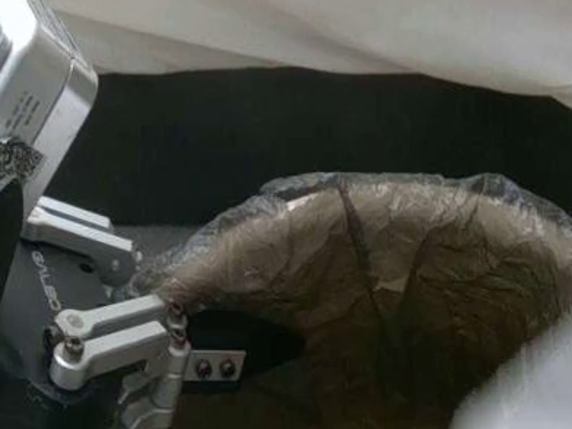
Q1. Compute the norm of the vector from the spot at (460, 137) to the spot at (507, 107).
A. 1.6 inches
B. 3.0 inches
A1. A

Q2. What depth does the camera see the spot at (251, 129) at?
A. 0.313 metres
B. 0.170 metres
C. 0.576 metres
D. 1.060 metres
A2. C

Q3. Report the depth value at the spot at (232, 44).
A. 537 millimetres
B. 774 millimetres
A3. A

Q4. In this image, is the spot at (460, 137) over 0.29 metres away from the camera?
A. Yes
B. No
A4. A

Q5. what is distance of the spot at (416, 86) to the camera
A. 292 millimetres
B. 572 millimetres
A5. B

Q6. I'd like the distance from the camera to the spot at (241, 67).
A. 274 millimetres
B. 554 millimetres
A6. B

